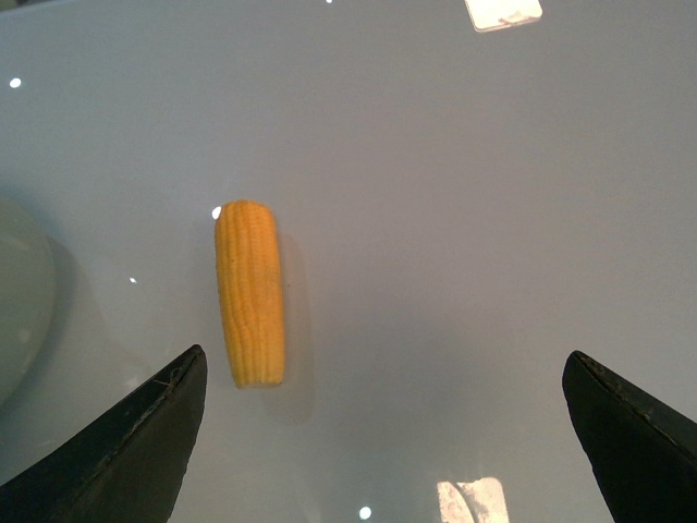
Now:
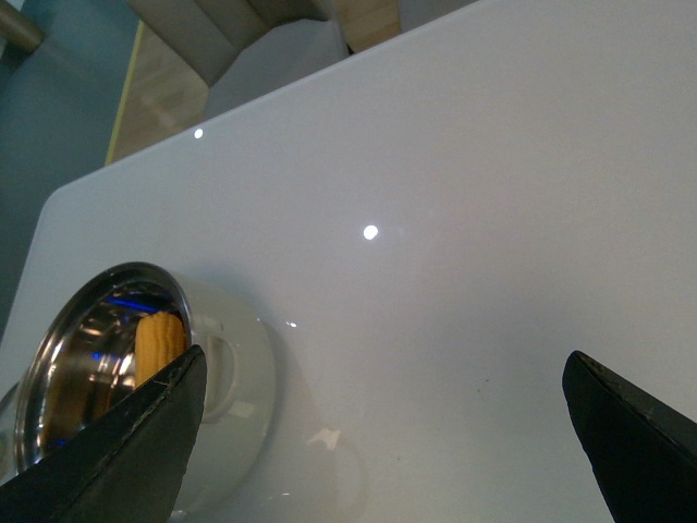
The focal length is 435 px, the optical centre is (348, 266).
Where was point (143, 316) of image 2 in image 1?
out of view
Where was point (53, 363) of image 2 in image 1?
out of view
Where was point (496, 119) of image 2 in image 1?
[319, 48]
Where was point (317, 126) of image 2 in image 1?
[135, 34]
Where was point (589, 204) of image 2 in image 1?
[393, 129]
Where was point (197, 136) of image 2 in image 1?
out of view
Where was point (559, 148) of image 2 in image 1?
[372, 80]
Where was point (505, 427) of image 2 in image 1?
[301, 327]
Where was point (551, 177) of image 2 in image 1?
[363, 104]
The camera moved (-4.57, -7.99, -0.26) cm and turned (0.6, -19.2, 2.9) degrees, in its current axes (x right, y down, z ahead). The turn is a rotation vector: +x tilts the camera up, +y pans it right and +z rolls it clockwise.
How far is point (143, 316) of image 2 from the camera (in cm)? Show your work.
Same point in image 1: out of view, so can't triangulate
Estimated depth ≈ 47.3 cm
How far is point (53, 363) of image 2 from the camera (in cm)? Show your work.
Same point in image 1: out of view, so can't triangulate
Estimated depth ≈ 45.7 cm
